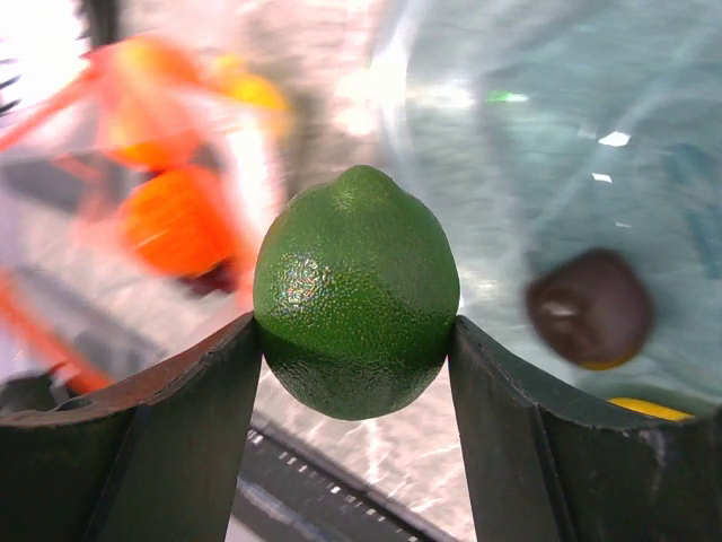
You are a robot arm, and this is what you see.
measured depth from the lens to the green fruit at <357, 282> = 0.115 metres
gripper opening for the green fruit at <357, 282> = 0.062 metres
